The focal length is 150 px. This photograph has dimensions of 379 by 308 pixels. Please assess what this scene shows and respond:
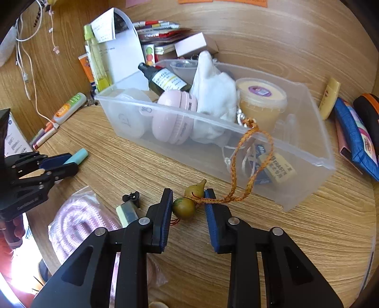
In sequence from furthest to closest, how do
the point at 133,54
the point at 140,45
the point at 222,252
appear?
the point at 133,54, the point at 140,45, the point at 222,252

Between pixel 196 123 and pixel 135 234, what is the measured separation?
0.08 metres

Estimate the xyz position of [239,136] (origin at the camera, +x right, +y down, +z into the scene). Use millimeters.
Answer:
(34, -14, 92)

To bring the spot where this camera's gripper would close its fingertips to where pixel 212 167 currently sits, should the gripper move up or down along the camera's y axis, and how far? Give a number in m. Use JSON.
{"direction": "up", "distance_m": 0.027}

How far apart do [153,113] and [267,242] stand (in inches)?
5.01

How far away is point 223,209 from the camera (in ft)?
0.30

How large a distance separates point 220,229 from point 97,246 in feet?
0.22

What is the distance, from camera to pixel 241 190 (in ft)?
0.47

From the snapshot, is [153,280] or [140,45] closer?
[153,280]

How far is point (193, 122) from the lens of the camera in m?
0.11

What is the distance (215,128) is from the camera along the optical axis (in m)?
0.10

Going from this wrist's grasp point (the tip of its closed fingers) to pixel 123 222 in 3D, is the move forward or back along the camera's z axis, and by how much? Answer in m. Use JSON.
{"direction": "back", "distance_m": 0.025}

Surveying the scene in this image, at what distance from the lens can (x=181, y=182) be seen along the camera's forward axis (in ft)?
0.51

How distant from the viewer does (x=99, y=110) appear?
279 millimetres

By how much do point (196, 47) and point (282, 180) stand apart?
281mm

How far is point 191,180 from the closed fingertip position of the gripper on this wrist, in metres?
0.03

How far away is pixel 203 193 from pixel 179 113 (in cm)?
6.7

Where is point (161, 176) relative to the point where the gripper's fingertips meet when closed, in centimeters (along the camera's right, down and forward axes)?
(-2.9, -1.5, 3.1)

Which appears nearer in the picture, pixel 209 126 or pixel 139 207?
pixel 209 126

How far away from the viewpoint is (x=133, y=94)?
158 millimetres

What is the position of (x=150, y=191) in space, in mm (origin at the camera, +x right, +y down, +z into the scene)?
(-39, 35, 149)

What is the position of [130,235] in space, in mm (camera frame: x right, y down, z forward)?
(-29, 40, 63)

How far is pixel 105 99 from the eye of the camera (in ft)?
0.47

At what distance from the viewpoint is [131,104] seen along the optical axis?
0.13 m

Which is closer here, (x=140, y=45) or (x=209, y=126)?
(x=209, y=126)

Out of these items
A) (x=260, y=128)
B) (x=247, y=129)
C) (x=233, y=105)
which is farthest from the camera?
(x=260, y=128)

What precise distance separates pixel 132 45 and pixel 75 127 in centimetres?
21.7
